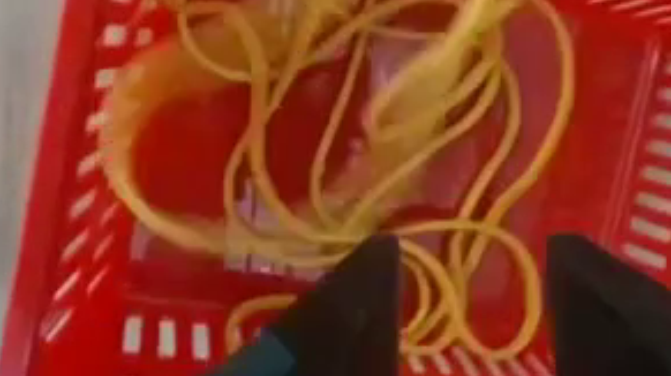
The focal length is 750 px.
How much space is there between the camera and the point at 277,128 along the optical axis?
6.51 inches

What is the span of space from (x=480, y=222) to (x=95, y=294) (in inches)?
3.56

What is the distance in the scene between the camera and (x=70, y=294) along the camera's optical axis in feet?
0.425

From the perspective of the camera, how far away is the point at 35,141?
16.4cm

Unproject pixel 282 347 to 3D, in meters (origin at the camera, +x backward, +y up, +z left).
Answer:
(-0.071, -0.015, 0.005)

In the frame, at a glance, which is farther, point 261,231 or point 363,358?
point 261,231

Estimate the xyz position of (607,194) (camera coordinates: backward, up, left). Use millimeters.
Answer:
(-196, -2, -74)

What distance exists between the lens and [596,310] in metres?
0.082

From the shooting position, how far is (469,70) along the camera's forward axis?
6.64 inches

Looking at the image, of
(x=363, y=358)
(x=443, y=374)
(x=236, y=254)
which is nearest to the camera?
(x=363, y=358)

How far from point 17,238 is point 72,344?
0.043 meters

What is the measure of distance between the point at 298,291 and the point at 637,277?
0.329 ft

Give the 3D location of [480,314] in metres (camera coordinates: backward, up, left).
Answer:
(-0.195, -0.033, -0.038)

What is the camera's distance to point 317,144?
0.168m

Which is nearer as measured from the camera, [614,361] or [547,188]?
[614,361]

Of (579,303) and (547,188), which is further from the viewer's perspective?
(547,188)

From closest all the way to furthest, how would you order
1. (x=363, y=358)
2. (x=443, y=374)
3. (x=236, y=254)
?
(x=363, y=358) → (x=236, y=254) → (x=443, y=374)

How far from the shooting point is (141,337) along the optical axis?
0.163 meters

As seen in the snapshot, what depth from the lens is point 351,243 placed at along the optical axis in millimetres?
166

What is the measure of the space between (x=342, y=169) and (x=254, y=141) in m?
0.022

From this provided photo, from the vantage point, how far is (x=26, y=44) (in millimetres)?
159

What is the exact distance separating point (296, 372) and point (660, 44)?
0.523 feet

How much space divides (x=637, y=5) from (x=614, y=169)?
0.045m
